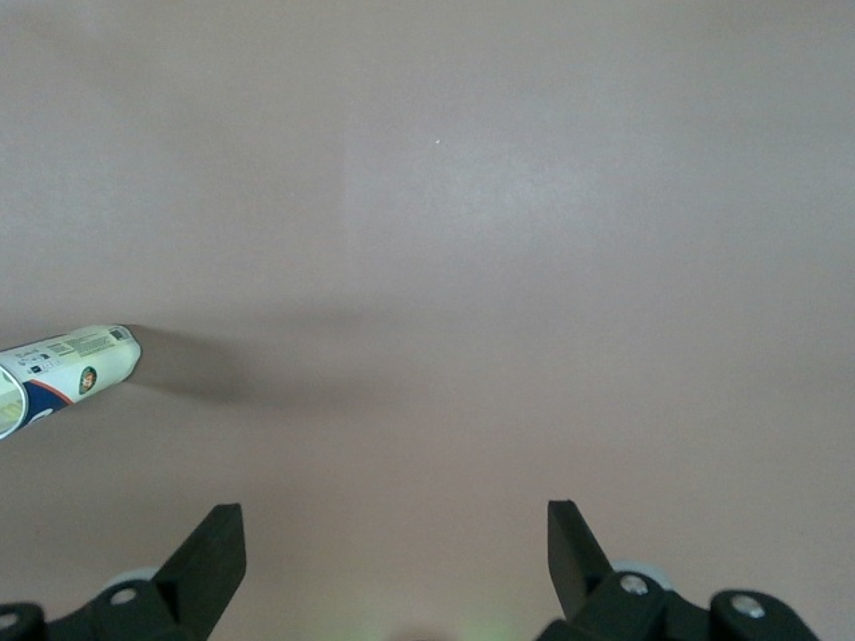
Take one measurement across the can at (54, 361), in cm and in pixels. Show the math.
Physical span ≈ 6.8 cm
Opposite edges: (44, 339), (74, 402)
Span in the image = √((74 - 44)² + (402 - 339)²) = 70 px
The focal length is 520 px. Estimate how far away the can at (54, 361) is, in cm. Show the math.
Depth = focal length · physical span / span in the image = 520 · 6.8 / 70 = 50.5 cm
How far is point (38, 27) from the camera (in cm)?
57.9
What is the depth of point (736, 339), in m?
0.663
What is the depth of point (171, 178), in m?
0.609
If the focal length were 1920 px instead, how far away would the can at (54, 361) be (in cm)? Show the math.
Depth = focal length · physical span / span in the image = 1920 · 6.8 / 70 = 186.5 cm
